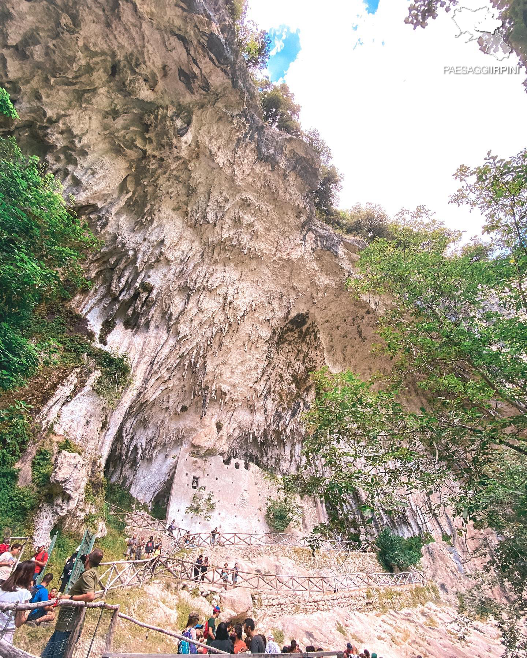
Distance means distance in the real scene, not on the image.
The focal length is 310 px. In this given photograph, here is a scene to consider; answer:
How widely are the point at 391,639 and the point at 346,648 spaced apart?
265cm

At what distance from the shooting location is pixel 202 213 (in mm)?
12648

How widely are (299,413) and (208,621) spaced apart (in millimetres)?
13653

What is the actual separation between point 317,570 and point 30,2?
2141cm

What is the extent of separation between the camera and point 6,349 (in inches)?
295

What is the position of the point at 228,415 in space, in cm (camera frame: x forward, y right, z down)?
(1672, -187, 466)

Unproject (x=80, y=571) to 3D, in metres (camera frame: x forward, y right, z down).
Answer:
(5.07, -3.00, 3.98)

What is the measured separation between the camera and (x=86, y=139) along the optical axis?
10414mm

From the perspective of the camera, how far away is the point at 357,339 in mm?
19000

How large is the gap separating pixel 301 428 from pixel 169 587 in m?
12.1

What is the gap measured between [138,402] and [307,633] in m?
8.90

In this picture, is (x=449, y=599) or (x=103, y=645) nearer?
(x=103, y=645)

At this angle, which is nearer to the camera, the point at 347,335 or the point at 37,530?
the point at 37,530

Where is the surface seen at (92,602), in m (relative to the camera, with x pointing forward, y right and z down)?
(3.08, -1.71, 2.73)

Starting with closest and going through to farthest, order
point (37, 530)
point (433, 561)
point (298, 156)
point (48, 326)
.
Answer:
point (37, 530)
point (48, 326)
point (298, 156)
point (433, 561)

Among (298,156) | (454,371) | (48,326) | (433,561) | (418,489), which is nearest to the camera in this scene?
(418,489)

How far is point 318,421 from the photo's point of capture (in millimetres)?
6773

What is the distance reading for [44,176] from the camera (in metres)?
8.97

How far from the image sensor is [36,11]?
8852 millimetres

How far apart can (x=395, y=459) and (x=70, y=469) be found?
24.3ft

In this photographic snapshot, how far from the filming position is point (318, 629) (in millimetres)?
7871

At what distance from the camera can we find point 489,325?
783cm

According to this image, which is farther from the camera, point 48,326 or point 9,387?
point 48,326
